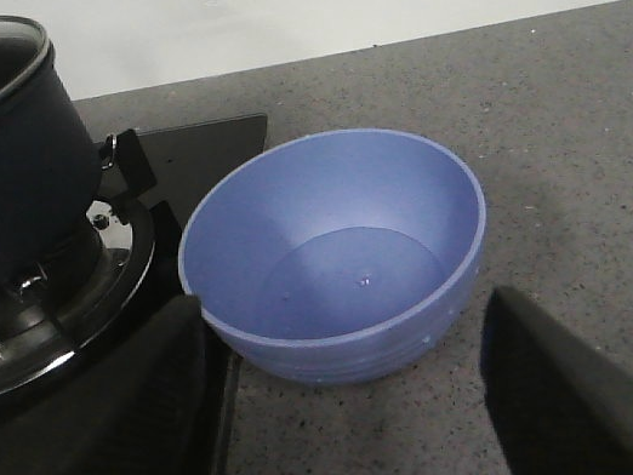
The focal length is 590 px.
Query: If the robot was trying to centre the pot near (26,154), did its aim overshoot to the right?
(A) yes
(B) no
Result: (A) yes
Query: Which side of the pot near (26,154) would you tap to send it away from the middle of the picture, right or left?
(A) right
(B) left
Result: (A) right
